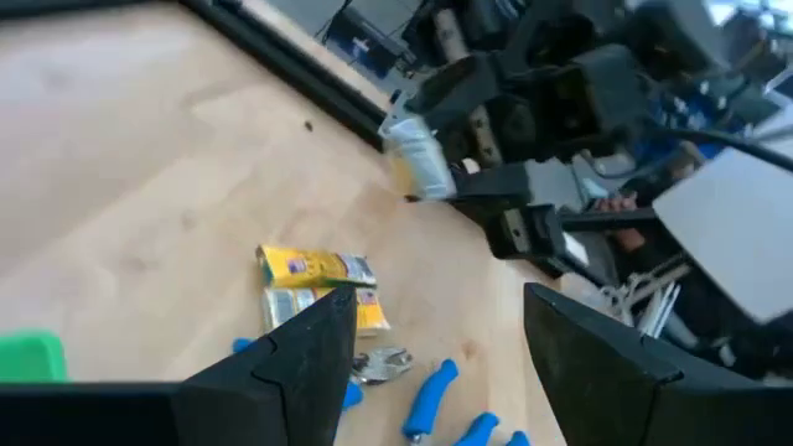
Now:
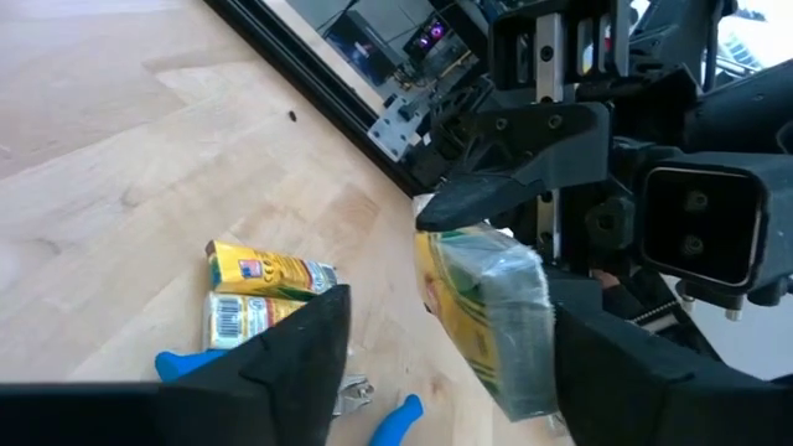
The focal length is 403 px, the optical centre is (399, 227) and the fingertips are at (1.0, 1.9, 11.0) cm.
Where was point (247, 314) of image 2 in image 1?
[298, 303]
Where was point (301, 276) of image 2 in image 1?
[338, 268]
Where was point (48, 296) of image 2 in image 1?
[144, 305]
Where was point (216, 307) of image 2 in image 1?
[272, 300]
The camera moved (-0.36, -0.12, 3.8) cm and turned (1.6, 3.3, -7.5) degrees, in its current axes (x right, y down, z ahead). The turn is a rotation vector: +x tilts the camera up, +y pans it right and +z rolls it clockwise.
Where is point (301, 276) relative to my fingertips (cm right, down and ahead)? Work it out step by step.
Match in image 1: (338, 268)
Lens distortion: small
Corrected for the turn = (338, 268) rotated by (-1.6, -3.3, 7.5) degrees = (308, 270)
Disparity in x = 308 - 301 = 7 px, too small to triangulate
Depth ~ 27.3 cm
Right of the camera = (x - centre x) * depth / focal length = (301 - 399) * 27.3 / 403 = -6.6 cm
Down from the camera = (y - centre y) * depth / focal length = (276 - 227) * 27.3 / 403 = 3.3 cm
From the fingertips = (right, down, depth) - fingertips = (-6.6, 3.3, 27.3) - (1.0, 1.9, 11.0) = (-7.6, 1.4, 16.3) cm
Between the fingers? no
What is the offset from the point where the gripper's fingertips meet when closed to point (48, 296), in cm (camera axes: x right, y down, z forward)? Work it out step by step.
Match in image 1: (144, 305)
Lens distortion: small
Corrected for the turn = (144, 305) rotated by (-1.6, -3.3, 7.5) degrees = (100, 283)
Disparity in x = 100 - 48 = 52 px
Pixels from centre = 100 - 399 = -299 px
Depth = (focal length * move right - pixels from centre * move ahead) / disparity = (403 * (-0.36) - (-299) * 3.8) / 52 = (-145.08 - (-1136.2)) / 52 = 991.12 / 52 = 19.1 cm
Right of the camera ~ -16.9 cm
Down from the camera ~ 3.4 cm
From the fingertips = (right, down, depth) - fingertips = (-16.9, 3.4, 19.1) - (1.0, 1.9, 11.0) = (-17.9, 1.5, 8.1) cm
Between the fingers? no
